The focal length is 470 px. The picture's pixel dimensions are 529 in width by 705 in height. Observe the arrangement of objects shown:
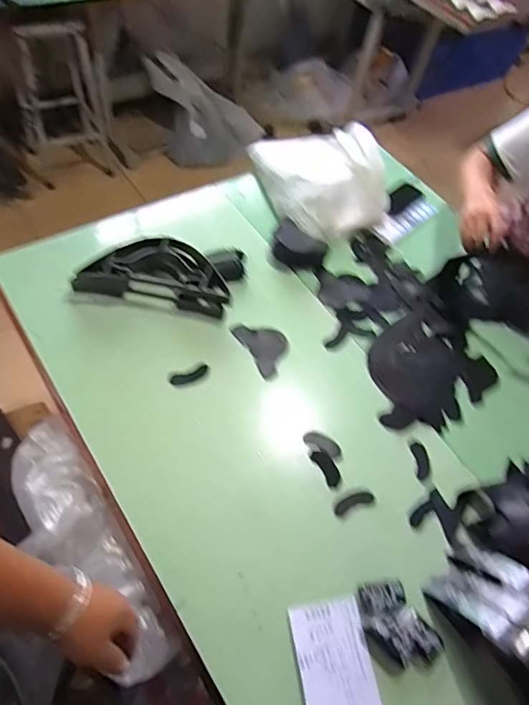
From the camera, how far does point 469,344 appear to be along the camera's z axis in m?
0.960

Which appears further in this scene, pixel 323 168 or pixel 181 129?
pixel 181 129

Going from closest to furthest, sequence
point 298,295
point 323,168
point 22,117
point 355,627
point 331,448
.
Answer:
point 355,627
point 331,448
point 298,295
point 323,168
point 22,117

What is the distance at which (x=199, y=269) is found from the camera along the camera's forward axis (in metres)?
0.896

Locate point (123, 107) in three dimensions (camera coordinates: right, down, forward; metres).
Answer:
(-0.659, -1.145, 2.185)

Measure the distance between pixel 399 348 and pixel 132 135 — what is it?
1843mm

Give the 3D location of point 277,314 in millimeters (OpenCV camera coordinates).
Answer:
(26, -76, 929)

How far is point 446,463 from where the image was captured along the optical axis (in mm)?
806

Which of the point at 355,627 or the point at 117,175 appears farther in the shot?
the point at 117,175

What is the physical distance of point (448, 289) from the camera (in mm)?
1009

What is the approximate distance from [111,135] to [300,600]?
212.0 cm

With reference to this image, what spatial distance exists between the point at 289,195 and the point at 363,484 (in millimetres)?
655

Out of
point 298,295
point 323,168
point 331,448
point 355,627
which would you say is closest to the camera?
point 355,627

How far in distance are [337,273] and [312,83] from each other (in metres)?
2.029

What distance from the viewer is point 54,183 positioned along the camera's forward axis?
2093 mm

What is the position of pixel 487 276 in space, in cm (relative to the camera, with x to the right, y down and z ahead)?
(50.7, -17.2, 106.1)

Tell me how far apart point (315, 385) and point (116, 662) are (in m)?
0.523

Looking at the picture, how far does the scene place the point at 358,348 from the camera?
2.997ft

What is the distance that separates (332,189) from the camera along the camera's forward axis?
105.7 cm

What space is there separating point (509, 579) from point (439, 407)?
303mm

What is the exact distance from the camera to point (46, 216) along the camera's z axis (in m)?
2.086

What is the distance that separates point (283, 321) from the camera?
3.025 ft

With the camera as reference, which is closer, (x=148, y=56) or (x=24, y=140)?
(x=24, y=140)
